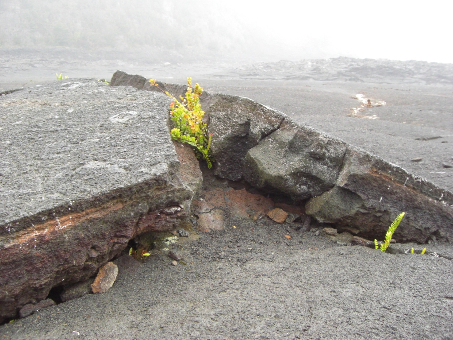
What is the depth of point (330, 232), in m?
2.697
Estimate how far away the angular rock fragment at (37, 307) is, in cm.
176.9
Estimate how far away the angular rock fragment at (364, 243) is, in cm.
260.5
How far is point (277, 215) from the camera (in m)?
2.832
